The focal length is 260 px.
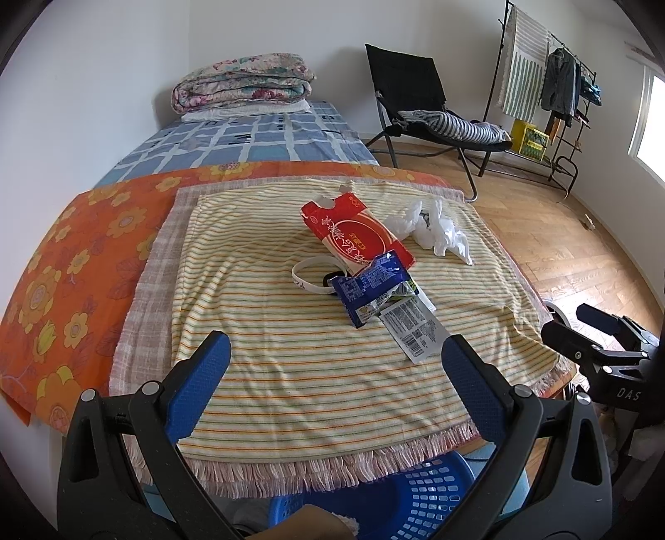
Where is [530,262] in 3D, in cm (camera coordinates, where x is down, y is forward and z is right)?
(0.2, 95.3, 93.2)

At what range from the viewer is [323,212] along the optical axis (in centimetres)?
33.8

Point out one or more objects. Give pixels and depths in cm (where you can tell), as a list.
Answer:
- striped towel-covered counter (291,374): 24.4 cm
- torn red paper carton (353,233): 33.2 cm
- blue plastic basket (420,499)

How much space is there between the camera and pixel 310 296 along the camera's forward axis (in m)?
0.317

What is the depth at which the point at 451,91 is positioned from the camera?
5.006 feet

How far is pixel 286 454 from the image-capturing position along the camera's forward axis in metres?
0.185

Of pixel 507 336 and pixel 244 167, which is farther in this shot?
pixel 244 167

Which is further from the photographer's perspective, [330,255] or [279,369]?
[330,255]

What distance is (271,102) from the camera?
110.9 cm

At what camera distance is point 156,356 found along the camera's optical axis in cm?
22.7

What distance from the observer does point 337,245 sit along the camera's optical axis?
1.066 feet

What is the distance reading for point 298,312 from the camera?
29.9 cm

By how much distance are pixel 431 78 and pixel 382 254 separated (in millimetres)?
1729

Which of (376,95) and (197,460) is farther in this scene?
(376,95)

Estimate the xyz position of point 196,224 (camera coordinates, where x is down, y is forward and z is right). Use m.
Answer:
(-0.063, 0.385, -0.230)

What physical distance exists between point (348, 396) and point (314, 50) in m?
1.907

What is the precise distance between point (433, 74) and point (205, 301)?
192.5 centimetres

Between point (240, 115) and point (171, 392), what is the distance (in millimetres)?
1357
